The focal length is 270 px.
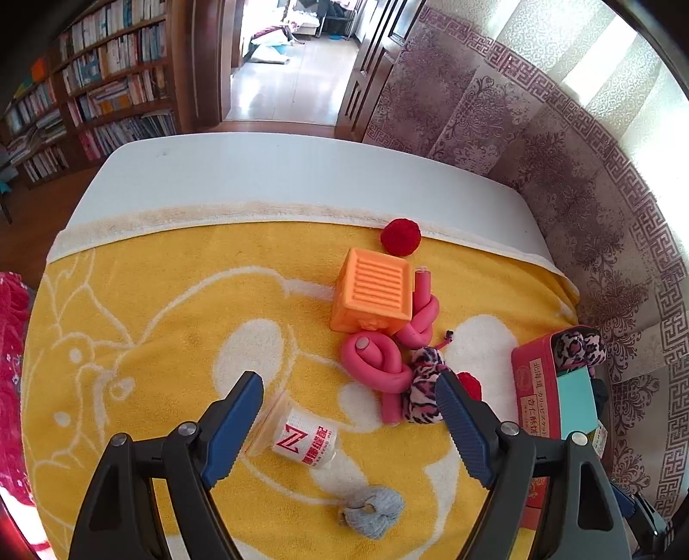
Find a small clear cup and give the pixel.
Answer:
(302, 440)

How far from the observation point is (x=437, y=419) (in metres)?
0.178

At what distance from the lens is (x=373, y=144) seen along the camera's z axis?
0.689 meters

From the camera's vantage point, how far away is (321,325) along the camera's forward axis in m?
0.230

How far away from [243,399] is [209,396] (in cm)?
11.9

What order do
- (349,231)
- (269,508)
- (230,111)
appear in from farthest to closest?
(230,111) → (349,231) → (269,508)

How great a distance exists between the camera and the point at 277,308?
0.741 ft

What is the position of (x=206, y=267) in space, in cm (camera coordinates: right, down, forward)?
(-13.4, -3.4, 22.3)

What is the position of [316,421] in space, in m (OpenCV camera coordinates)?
(-0.023, 0.083, 0.171)

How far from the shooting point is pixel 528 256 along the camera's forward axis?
0.307m

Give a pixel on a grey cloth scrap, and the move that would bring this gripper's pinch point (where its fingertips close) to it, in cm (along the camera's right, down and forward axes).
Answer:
(375, 511), offset (1.8, 10.7, 0.9)

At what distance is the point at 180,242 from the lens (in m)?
0.224

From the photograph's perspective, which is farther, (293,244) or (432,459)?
(293,244)

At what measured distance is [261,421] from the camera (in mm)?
184

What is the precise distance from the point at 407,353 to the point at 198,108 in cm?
167.1

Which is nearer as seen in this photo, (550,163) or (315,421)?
(315,421)

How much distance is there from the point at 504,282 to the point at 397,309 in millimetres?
202

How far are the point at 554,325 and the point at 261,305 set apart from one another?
0.387m

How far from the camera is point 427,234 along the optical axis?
11.59 inches

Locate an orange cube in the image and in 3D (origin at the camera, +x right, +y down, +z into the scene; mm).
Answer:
(373,293), at (18, -7, 197)

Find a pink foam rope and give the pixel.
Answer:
[379, 358]
